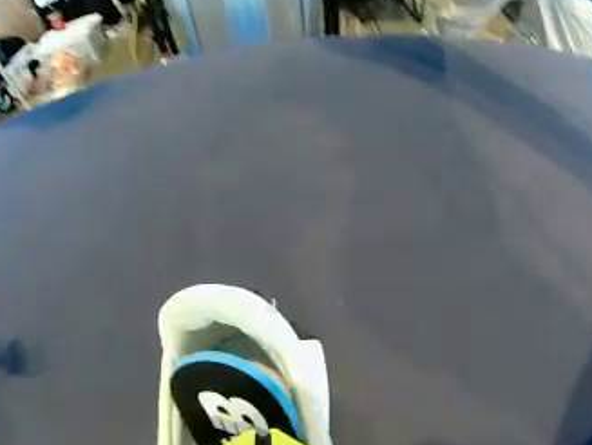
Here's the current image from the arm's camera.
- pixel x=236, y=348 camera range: 15.2 centimeters
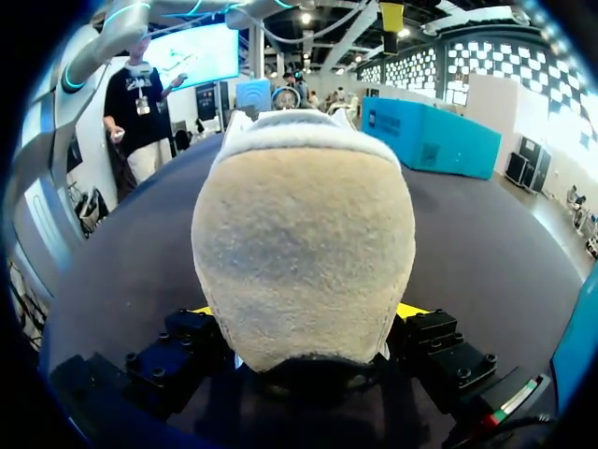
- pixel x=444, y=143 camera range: 31.2 centimeters
